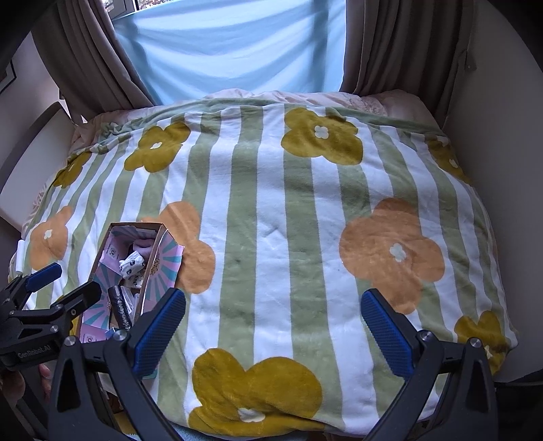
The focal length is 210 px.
- If you measured straight from the spot at (333, 323) to the spot at (262, 394) with a ruler, what would you get? I need it in cm.
- about 19.3 cm
- How much distance lies between the spot at (211, 340) and the spot at (342, 234), point to point? I need it in cm.
- about 36.4 cm
- Does the spot at (232, 191) appear deeper in the image than the spot at (262, 394)? (yes/no)
- yes
- the spot at (211, 340) further than 48 cm from cam
(yes/no)
- no
- Depth of the spot at (333, 323) from the viewer? I need it in cm.
- about 36.8 cm
- please estimate depth for the spot at (307, 282)
I need it in cm.
- about 41.6 cm
- Nearer to camera: the spot at (240, 360), or the spot at (342, 234)?
- the spot at (240, 360)
